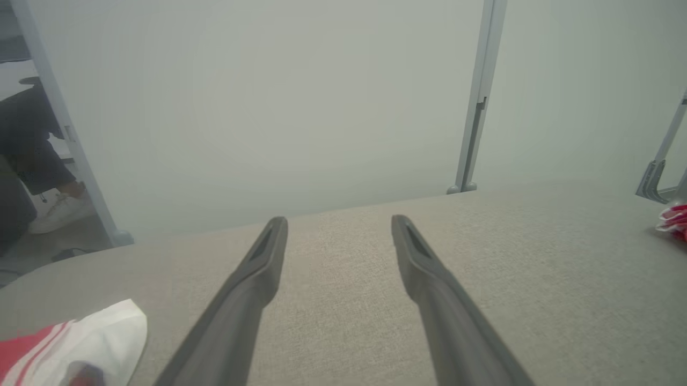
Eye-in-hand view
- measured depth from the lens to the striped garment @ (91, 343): 17 cm.
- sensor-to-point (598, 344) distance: 21 cm.
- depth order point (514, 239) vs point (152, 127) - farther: Point (152, 127).
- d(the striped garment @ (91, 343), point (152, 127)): 55 cm.
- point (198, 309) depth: 26 cm.
